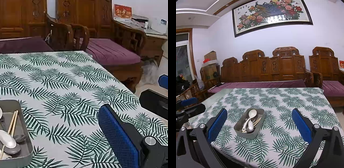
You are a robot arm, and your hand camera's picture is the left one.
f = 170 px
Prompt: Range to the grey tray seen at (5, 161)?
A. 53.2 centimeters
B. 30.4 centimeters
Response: B. 30.4 centimeters

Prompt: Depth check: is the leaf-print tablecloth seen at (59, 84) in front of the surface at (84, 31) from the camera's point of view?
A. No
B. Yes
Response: B. Yes

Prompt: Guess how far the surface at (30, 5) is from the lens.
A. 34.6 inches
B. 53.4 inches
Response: B. 53.4 inches

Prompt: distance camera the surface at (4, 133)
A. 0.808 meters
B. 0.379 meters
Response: B. 0.379 meters

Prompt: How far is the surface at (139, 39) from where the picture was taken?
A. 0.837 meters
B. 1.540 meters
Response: B. 1.540 meters

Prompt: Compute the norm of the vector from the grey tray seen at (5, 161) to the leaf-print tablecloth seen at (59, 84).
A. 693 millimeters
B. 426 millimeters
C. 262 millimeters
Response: B. 426 millimeters

